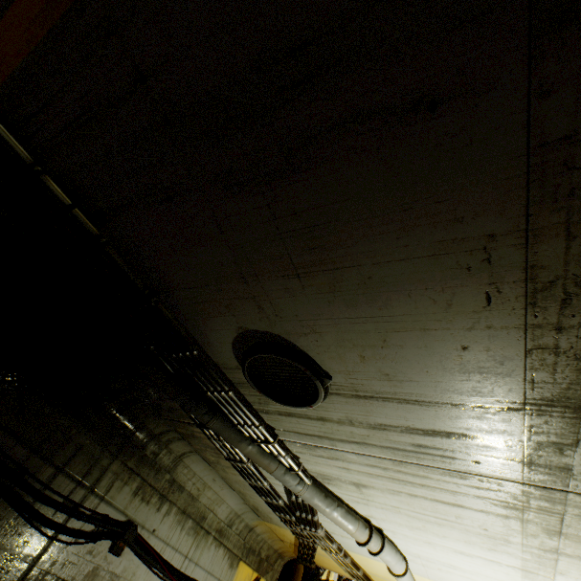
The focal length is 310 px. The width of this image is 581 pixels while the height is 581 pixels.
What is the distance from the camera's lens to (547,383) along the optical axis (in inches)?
72.4

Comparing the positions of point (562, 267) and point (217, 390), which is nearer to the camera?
point (562, 267)

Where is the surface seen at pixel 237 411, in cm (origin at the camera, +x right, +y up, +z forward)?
(-58, -130, 329)

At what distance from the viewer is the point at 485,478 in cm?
265

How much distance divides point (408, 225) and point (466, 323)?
0.71 metres

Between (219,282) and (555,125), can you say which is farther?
(219,282)

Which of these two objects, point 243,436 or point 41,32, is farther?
point 243,436

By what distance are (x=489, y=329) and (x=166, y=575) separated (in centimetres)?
623

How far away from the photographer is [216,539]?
5.92 metres

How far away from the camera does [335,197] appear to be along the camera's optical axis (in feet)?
5.26

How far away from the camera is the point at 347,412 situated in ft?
9.15

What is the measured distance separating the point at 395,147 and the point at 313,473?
397 centimetres

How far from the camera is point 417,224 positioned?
1.54 m

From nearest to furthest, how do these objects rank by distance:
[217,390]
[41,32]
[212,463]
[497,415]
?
1. [41,32]
2. [497,415]
3. [217,390]
4. [212,463]

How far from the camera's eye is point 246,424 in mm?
3392

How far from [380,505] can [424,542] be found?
3.04 feet

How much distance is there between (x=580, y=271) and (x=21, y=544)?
18.7 ft

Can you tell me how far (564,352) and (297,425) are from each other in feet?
7.97

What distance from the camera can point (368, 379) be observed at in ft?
7.88

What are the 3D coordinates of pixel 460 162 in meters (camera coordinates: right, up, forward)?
(0.72, 0.54, 1.32)

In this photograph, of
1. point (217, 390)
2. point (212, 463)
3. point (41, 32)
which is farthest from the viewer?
point (212, 463)

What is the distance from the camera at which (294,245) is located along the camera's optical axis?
1.88 meters

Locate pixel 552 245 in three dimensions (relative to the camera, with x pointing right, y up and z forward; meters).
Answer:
(1.17, 0.20, 1.39)
